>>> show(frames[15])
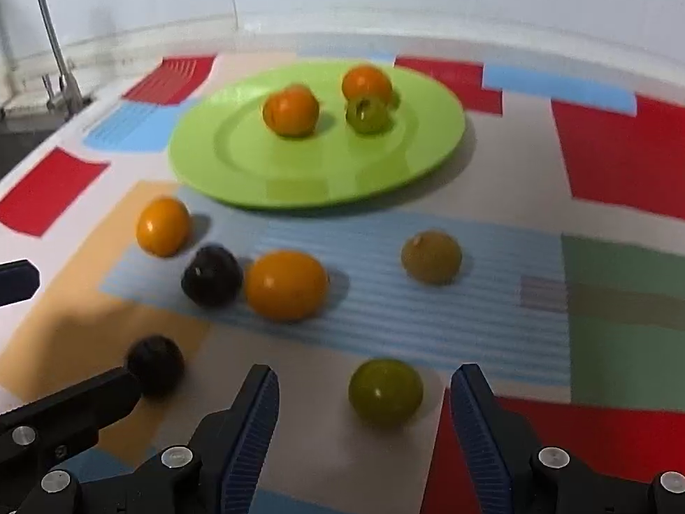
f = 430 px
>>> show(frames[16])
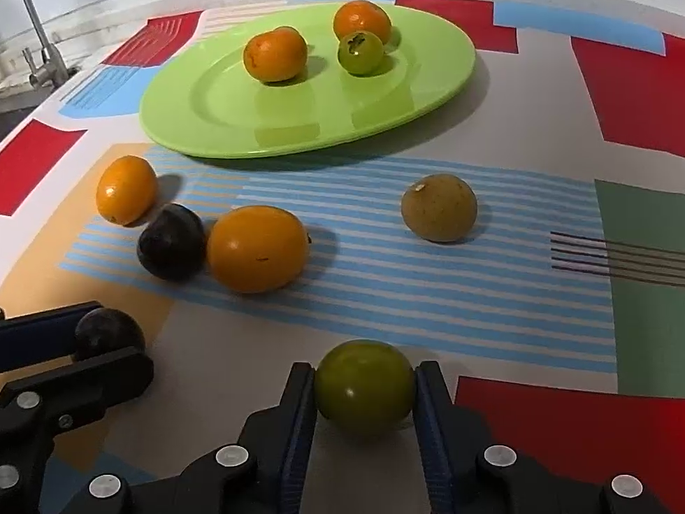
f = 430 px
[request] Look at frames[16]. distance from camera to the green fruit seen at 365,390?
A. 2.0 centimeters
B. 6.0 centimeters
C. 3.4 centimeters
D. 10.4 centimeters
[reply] D
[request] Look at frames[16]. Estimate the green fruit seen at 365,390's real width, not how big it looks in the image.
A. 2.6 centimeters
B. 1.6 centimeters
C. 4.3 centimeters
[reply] A
